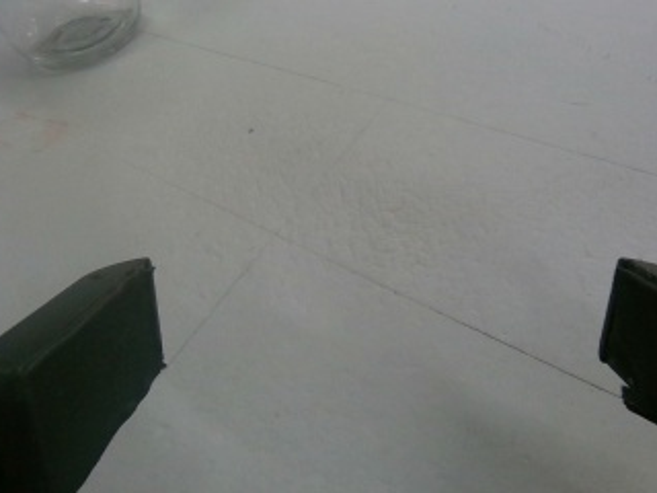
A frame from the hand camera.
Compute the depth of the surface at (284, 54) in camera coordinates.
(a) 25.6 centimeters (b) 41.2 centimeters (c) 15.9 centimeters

(a) 25.6 centimeters

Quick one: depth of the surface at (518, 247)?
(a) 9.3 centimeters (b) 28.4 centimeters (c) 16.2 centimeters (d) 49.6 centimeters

(c) 16.2 centimeters

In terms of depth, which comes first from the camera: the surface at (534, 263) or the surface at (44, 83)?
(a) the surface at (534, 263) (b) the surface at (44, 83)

(a) the surface at (534, 263)

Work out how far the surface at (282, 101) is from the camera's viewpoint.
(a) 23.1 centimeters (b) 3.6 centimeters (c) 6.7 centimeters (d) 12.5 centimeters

(a) 23.1 centimeters

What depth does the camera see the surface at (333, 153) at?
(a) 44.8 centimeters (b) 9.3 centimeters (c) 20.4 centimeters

(c) 20.4 centimeters

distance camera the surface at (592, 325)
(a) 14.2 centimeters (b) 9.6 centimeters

(a) 14.2 centimeters

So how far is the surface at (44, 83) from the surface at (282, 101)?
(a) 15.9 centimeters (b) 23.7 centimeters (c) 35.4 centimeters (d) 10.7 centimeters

(a) 15.9 centimeters

